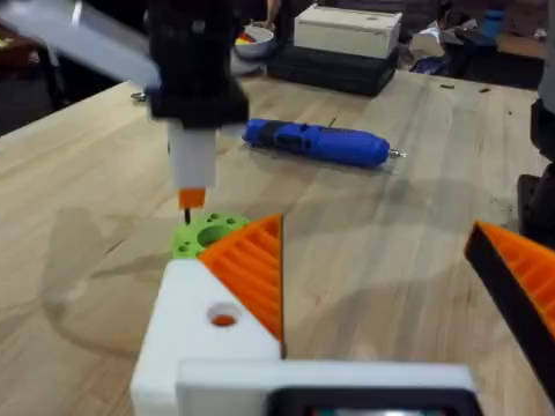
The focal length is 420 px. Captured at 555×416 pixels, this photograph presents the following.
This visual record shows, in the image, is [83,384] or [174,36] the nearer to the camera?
[174,36]

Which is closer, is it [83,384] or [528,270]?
[528,270]

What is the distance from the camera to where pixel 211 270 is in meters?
0.152

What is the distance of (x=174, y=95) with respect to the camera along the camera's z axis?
0.272 m

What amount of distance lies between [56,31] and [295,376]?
0.238 metres

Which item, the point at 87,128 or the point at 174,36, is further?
the point at 87,128

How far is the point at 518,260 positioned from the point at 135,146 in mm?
540

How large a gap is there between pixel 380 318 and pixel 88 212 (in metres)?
0.335

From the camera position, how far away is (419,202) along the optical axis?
50.8 centimetres

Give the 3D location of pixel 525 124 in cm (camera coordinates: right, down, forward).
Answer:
(41.5, -14.0, 70.8)

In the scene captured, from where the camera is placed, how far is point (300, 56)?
0.814m

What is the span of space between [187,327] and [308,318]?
0.244m

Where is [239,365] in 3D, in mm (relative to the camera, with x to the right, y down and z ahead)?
(-11, 48, 126)

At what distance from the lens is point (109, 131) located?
64.0cm

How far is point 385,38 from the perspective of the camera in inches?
30.45

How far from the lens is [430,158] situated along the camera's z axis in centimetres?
59.9

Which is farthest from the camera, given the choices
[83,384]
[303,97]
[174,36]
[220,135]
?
[303,97]

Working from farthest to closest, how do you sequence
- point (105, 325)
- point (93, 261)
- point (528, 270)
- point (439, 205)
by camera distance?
point (439, 205) > point (93, 261) > point (105, 325) > point (528, 270)

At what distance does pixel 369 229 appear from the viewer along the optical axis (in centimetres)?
46.3

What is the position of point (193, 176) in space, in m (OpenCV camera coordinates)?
(-0.062, -0.024, 0.312)

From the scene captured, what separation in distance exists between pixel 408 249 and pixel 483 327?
0.107 metres

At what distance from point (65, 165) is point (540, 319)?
554 millimetres

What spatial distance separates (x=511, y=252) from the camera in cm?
17.3
